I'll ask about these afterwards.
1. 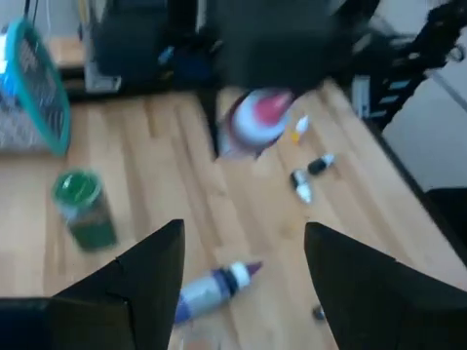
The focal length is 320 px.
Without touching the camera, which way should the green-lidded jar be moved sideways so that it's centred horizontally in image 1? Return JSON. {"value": "right"}
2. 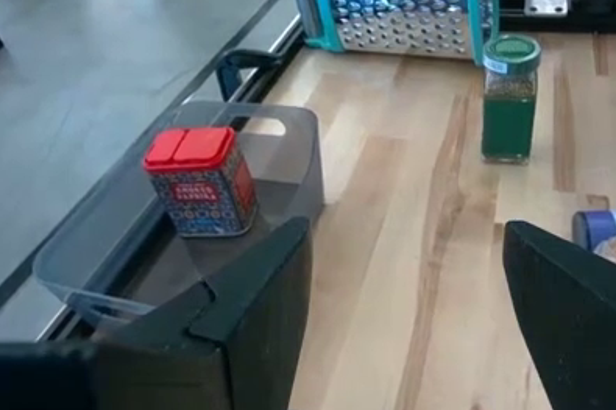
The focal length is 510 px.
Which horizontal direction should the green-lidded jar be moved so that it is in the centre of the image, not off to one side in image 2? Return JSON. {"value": "left"}
